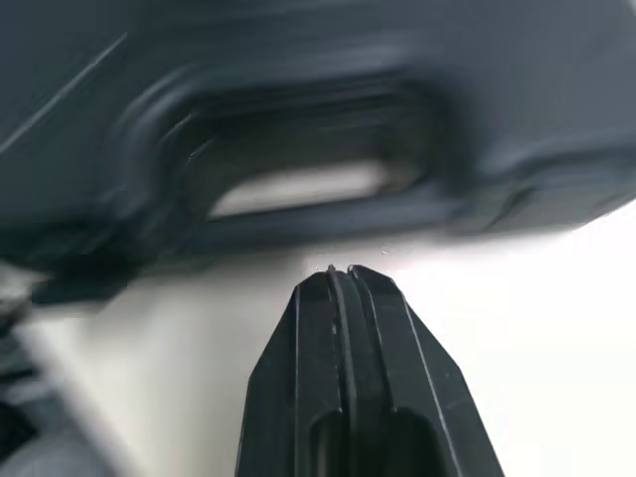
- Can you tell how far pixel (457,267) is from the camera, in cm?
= 15.7
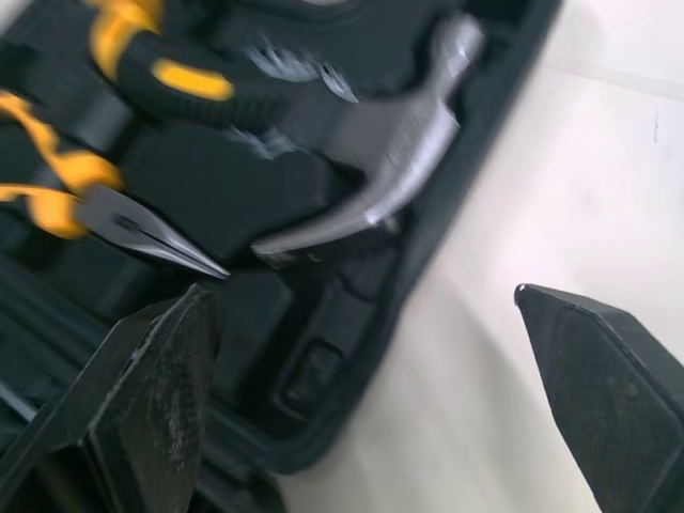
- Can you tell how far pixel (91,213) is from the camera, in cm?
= 16.2
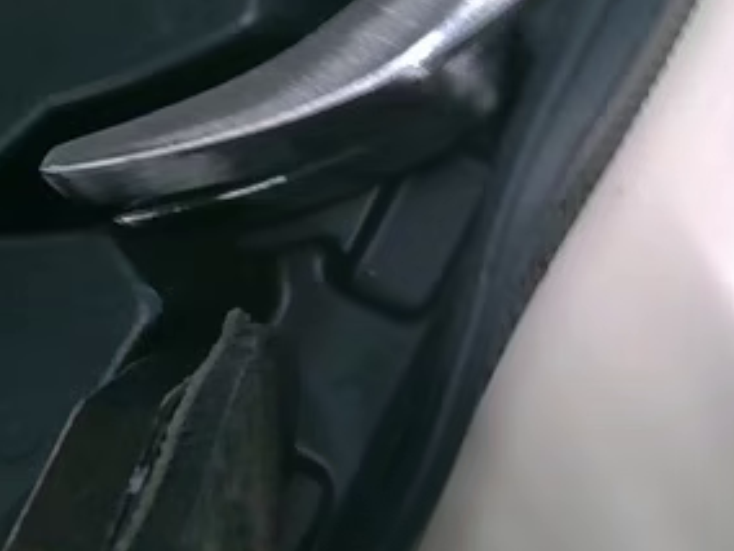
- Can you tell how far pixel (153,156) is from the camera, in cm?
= 10.2
